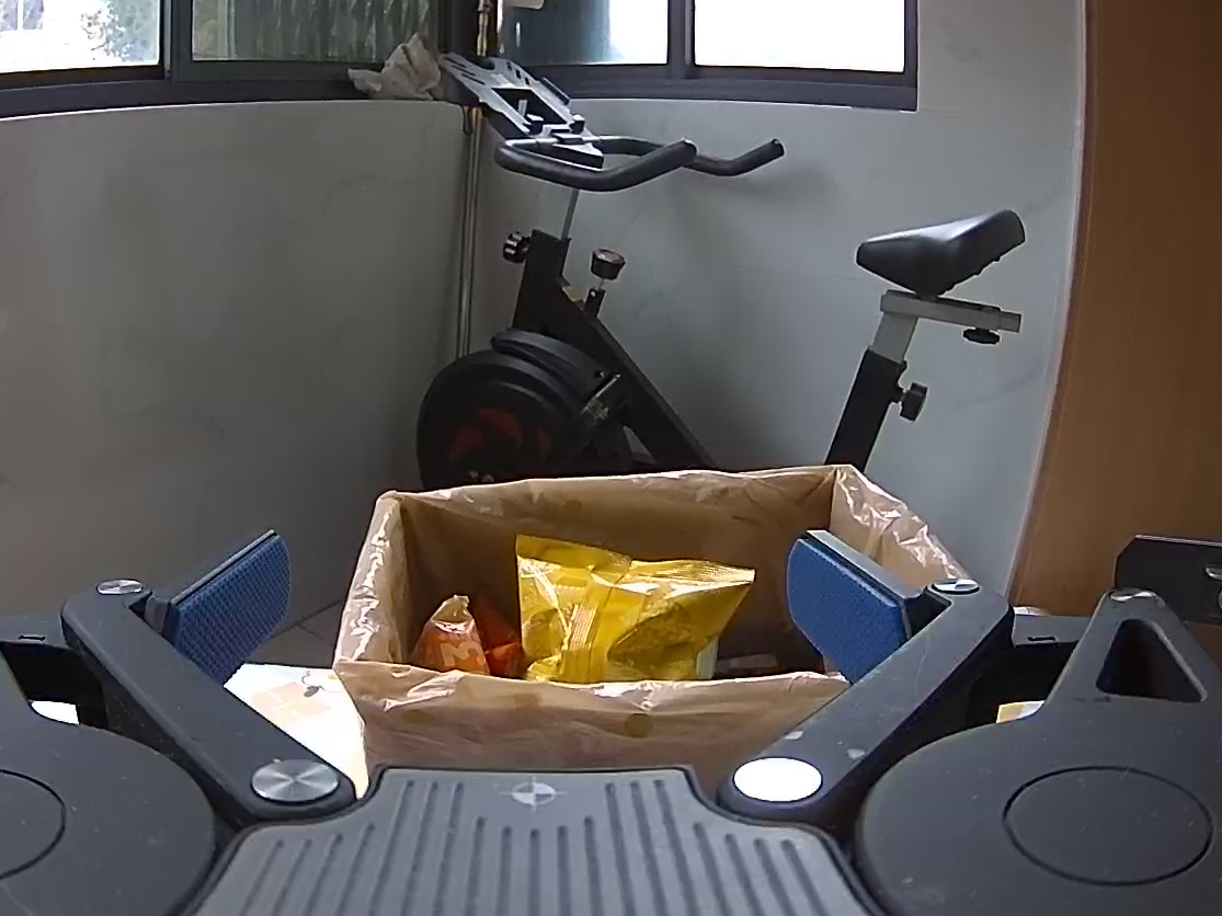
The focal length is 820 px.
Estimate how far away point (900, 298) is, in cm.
103.5
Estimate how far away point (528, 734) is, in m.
0.29
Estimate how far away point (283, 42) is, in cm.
149.5
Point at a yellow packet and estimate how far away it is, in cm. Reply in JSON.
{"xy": [603, 617], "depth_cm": 38.7}
